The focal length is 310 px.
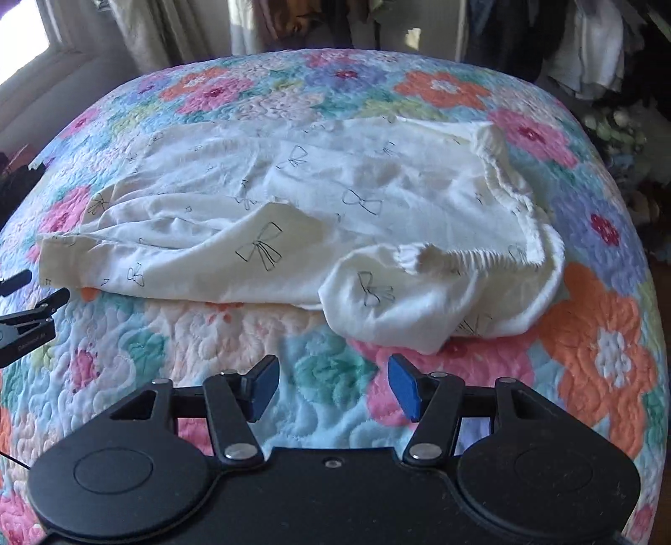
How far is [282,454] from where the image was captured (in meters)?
0.057

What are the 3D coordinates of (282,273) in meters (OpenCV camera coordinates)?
(-0.039, -0.015, 0.249)

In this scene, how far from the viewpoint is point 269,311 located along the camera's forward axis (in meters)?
0.263

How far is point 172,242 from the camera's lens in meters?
0.298

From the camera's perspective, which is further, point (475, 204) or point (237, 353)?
point (475, 204)

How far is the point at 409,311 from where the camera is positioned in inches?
8.24

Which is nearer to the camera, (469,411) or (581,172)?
(469,411)

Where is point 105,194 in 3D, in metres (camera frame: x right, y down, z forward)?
(-0.328, -0.141, 0.349)

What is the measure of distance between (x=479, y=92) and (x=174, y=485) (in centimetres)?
66.0

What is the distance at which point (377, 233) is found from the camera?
11.11 inches

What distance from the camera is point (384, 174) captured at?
1.056 feet

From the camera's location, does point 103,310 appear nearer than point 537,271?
No

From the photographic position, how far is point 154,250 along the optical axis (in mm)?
272

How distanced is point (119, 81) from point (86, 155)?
103.5 cm

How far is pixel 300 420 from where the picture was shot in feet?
0.708

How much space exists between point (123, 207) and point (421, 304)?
0.373 metres

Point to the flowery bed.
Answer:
(600,336)

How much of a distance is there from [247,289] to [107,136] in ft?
2.063
